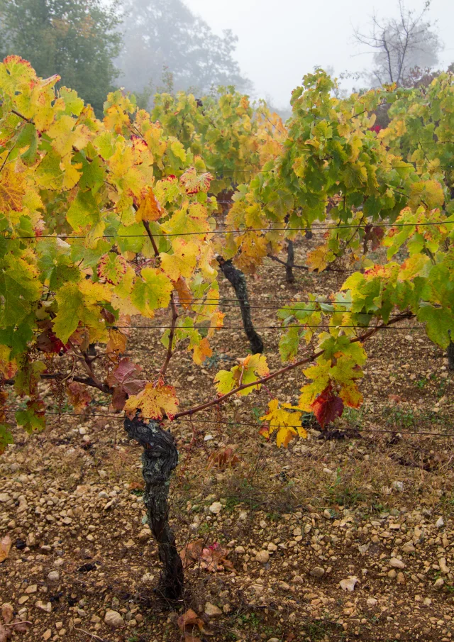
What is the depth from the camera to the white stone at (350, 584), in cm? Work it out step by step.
Opposite edges: (339, 582), (358, 582)
Real span across the line of sight: about 9.4 cm
Span in the image = 358 - 339 = 19 px
Focal length: about 470 px
Depth = focal length * real span / span in the image = 470 * 9.4 / 19 = 232.5 cm
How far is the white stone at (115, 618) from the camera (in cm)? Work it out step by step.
Opposite edges: (103, 620), (123, 620)
Real span across the line of sight: about 9.4 cm
Span in the image = 123 - 103 = 20 px
Depth = focal length * real span / span in the image = 470 * 9.4 / 20 = 220.9 cm
